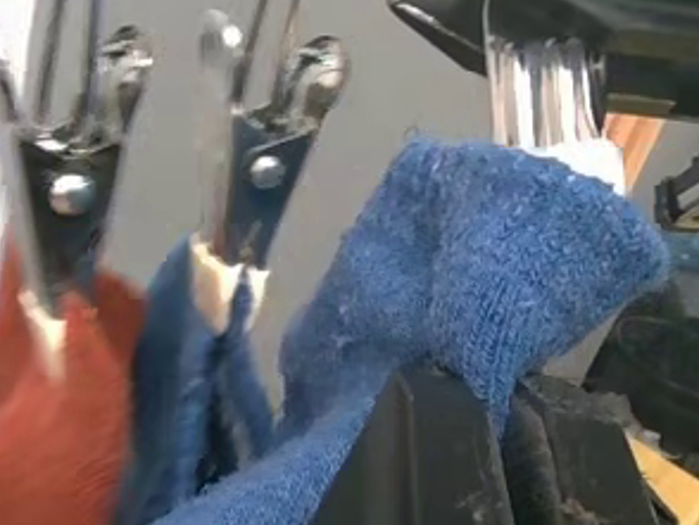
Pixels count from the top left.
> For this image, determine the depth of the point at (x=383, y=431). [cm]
Around 8.2 cm.
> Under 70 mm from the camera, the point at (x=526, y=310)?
no
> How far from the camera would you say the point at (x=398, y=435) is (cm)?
Around 8.0 cm.
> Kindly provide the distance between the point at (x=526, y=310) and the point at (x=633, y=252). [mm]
approx 16 mm
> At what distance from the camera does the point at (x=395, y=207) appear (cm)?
11.8 cm or so.
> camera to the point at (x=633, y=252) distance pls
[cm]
It's 10.0 cm away.
